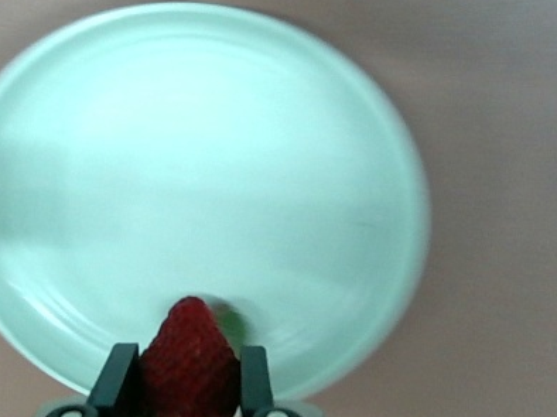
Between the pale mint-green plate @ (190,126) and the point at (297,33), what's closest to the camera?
The point at (297,33)

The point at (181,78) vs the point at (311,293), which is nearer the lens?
The point at (181,78)

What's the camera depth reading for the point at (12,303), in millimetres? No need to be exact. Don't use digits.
Two hundred forty-four millimetres

